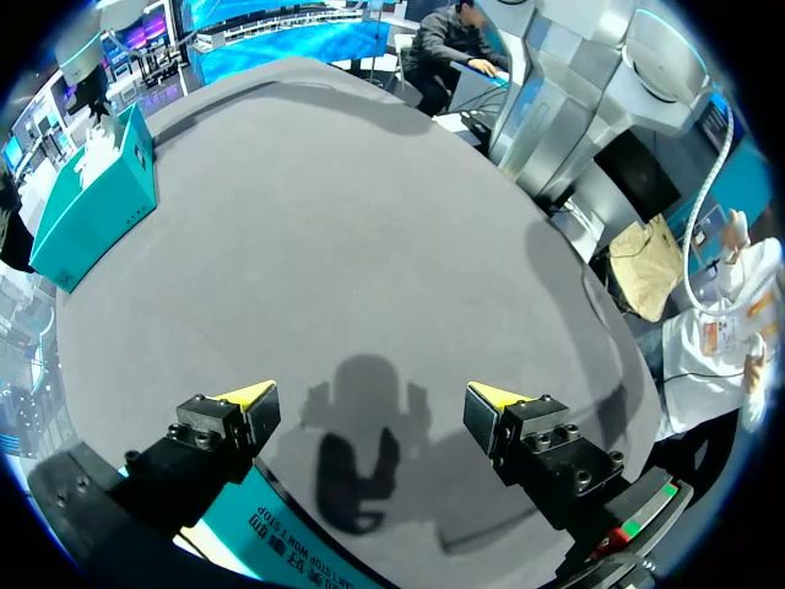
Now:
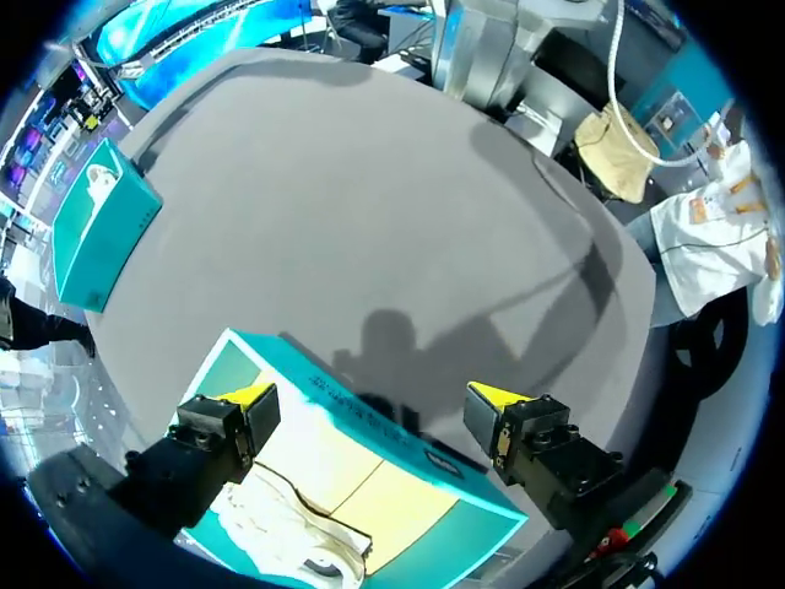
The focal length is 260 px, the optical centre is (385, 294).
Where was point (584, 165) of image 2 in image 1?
[611, 274]
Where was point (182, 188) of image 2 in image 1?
[183, 193]
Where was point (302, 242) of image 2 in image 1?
[289, 324]
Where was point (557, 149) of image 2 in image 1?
[593, 255]
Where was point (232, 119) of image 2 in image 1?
[264, 131]
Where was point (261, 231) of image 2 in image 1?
[246, 289]
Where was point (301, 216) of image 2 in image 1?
[297, 288]
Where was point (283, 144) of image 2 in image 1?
[307, 183]
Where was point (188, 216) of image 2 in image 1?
[176, 232]
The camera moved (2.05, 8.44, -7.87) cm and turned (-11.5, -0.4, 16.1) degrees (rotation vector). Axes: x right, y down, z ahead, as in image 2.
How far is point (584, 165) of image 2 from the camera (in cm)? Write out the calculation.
Same point in image 1: (611, 274)
Lens distortion: too large to triangulate
Depth ≈ 109.4 cm
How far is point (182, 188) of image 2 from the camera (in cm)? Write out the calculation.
Same point in image 1: (183, 193)
Lens distortion: too large to triangulate
Depth ≈ 38.4 cm
